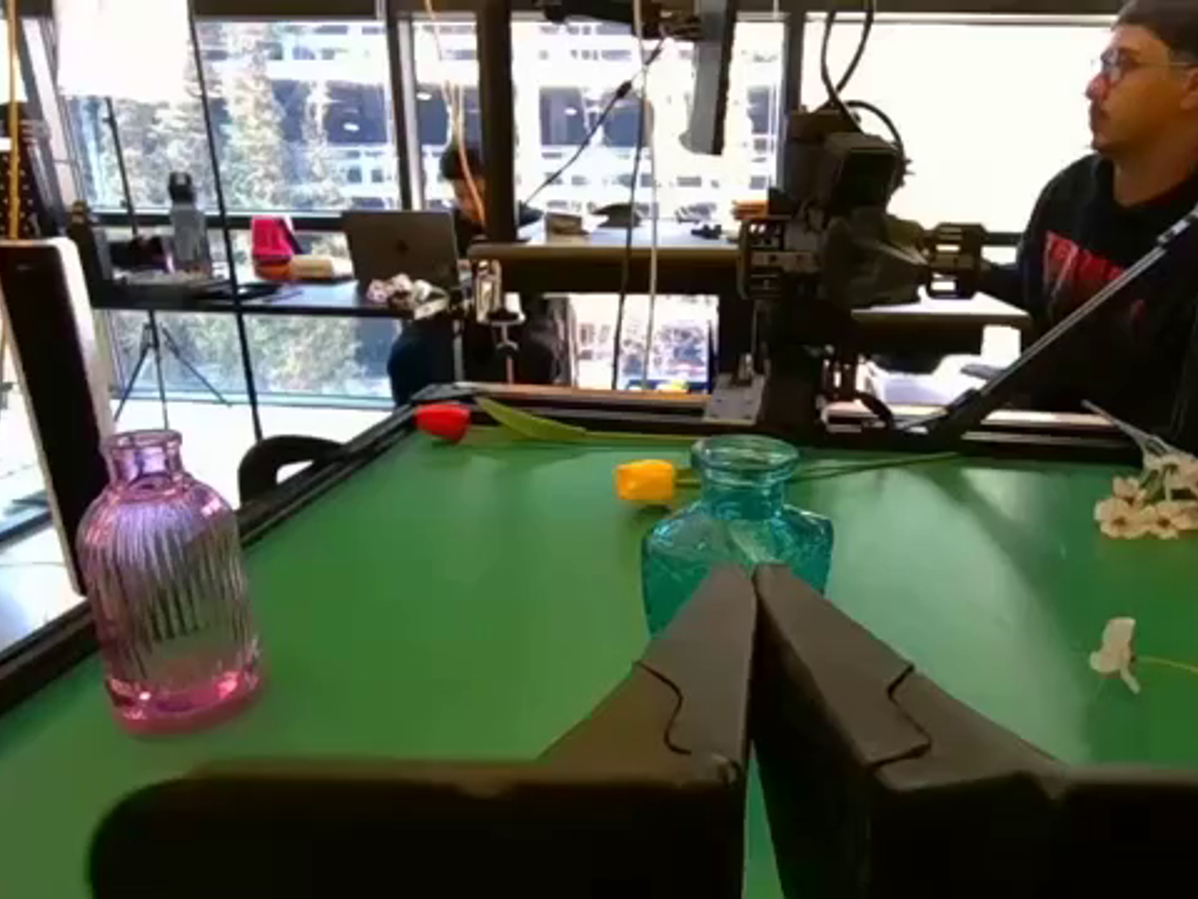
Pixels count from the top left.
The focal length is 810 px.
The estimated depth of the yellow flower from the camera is 61cm.
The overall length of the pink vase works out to 13cm.
